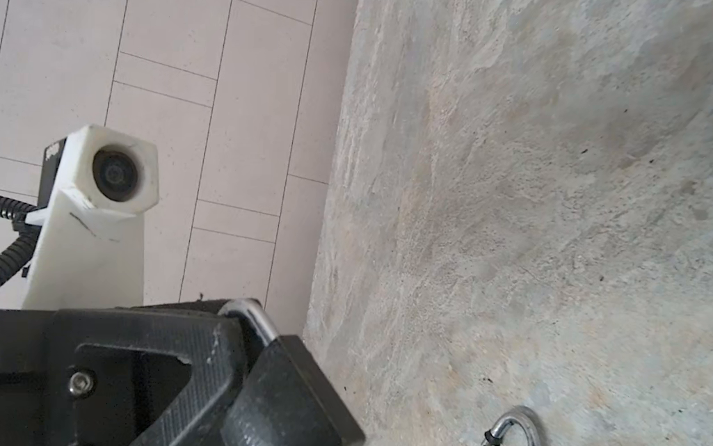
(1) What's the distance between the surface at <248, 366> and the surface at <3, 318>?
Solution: 8.9 cm
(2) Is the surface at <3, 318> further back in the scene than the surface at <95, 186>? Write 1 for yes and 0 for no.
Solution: 0
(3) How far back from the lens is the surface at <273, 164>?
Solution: 68.2 cm
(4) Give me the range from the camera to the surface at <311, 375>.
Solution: 10.2 cm
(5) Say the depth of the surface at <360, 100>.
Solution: 59.3 cm
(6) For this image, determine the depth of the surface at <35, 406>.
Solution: 13.9 cm
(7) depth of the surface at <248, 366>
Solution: 11.1 cm
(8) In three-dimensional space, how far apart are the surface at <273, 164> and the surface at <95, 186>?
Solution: 51.2 cm
